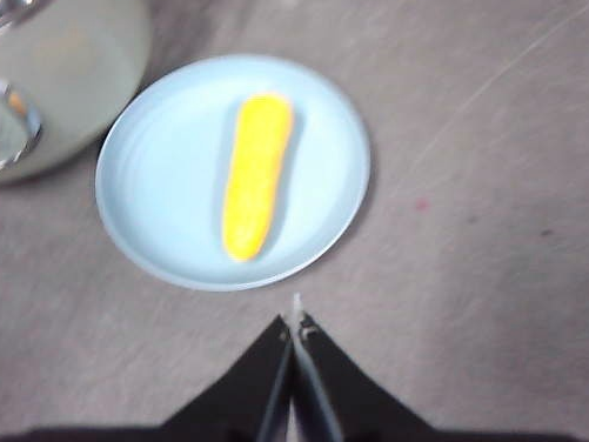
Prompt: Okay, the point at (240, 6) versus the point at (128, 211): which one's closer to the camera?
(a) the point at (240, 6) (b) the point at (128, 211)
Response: (b) the point at (128, 211)

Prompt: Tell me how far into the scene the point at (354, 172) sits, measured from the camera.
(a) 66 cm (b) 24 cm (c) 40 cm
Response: (c) 40 cm

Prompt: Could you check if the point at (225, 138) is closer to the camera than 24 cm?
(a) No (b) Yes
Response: (a) No

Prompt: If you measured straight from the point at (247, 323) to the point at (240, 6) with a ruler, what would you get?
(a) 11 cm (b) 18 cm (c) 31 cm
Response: (c) 31 cm

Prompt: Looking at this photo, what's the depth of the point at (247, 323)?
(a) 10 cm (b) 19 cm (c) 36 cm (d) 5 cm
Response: (c) 36 cm

